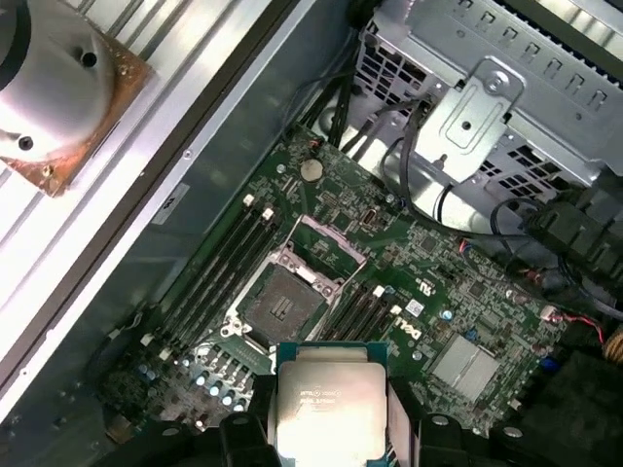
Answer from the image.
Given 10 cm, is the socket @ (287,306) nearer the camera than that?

no

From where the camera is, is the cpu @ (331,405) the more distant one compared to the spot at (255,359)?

no

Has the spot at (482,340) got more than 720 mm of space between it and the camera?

no

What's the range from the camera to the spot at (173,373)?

34 cm

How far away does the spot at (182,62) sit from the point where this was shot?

38 cm

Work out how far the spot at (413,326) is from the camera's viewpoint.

34 cm

